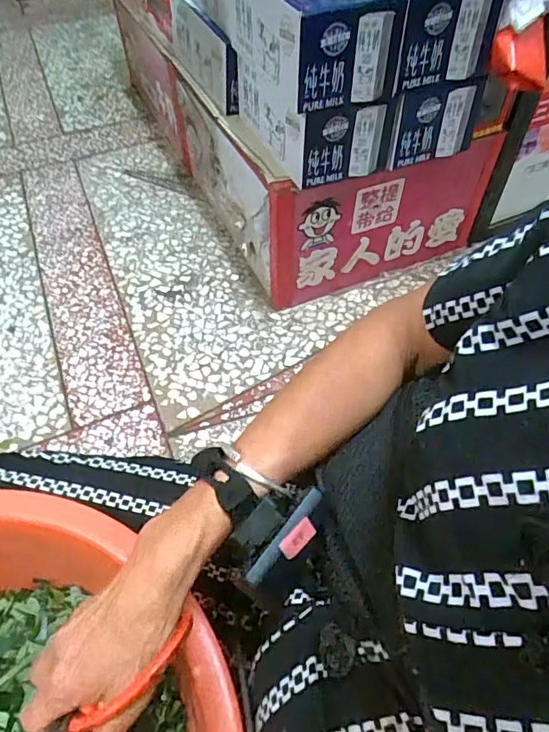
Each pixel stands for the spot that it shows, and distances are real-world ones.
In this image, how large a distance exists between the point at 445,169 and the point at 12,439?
97.6 cm

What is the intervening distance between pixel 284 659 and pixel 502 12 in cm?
94.5

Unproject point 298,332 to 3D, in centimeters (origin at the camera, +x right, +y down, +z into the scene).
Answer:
(5.1, -7.1, 110.7)

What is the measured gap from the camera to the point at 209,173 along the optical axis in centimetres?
126.4

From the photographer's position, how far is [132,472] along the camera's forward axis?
1.478ft

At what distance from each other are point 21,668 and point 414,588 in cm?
34.1

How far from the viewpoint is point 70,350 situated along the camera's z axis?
1.08 meters

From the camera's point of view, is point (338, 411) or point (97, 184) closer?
point (338, 411)

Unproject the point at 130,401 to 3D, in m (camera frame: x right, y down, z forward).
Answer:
(-0.276, 0.067, 1.003)

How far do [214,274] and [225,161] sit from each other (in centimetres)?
25.4

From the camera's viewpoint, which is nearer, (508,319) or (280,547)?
(508,319)

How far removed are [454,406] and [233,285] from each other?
102.4cm

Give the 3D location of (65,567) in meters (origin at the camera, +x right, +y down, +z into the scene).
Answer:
(-0.178, 0.171, 0.453)

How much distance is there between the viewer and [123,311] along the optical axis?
1.15 metres

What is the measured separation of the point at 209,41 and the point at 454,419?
1.06 meters

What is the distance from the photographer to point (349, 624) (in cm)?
28.5

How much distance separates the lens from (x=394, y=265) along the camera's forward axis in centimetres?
119.5

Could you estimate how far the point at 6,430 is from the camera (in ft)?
3.18

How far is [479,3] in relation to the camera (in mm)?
772

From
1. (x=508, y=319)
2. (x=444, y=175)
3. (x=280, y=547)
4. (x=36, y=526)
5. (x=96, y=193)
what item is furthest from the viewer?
(x=96, y=193)

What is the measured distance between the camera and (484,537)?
0.611 ft

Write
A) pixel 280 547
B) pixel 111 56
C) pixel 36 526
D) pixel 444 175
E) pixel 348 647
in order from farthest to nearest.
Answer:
pixel 111 56, pixel 444 175, pixel 36 526, pixel 280 547, pixel 348 647

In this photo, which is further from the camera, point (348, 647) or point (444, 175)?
point (444, 175)
